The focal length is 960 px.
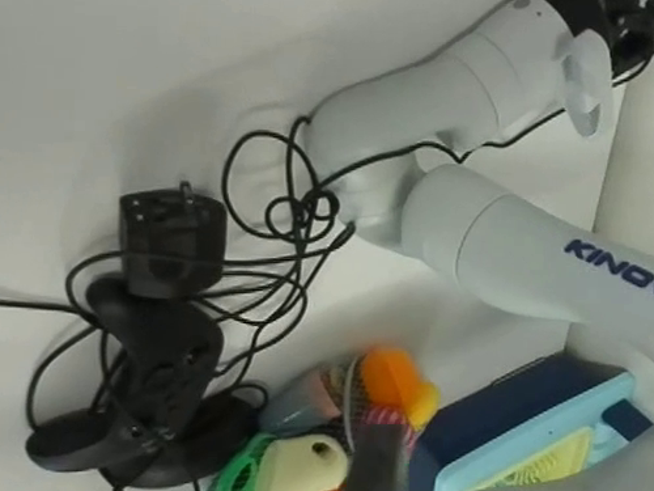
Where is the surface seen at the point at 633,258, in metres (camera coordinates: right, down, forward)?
(0.183, 0.007, 0.556)

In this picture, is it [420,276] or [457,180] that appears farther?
[420,276]

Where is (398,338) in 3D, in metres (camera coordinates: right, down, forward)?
(0.070, 0.091, 0.932)

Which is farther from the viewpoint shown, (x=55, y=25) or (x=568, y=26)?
(x=568, y=26)

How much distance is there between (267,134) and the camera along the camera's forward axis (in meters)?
0.69

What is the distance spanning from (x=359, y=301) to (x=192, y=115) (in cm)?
27.5

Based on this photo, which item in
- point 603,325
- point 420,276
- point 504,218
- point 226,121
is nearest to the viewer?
point 603,325

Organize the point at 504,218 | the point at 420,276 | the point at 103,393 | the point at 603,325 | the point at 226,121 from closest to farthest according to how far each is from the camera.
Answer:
the point at 603,325 → the point at 504,218 → the point at 226,121 → the point at 103,393 → the point at 420,276

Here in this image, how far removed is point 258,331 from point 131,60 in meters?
0.26

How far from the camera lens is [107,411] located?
72.3 centimetres

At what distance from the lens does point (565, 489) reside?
0.52m

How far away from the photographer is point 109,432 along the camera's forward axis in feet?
2.35

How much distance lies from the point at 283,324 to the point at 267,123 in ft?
0.64

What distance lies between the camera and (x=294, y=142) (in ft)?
2.31

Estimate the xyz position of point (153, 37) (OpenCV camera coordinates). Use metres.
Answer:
(-0.099, -0.121, 0.602)

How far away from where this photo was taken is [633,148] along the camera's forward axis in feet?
3.15

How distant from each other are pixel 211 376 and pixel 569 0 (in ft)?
1.30

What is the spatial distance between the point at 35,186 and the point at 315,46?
20.2 centimetres

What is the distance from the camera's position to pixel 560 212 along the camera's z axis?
3.180 feet

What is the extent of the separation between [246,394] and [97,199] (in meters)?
0.26

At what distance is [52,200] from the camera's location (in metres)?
0.63

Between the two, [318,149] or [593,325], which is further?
[318,149]

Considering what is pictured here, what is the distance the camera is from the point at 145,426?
2.383 feet
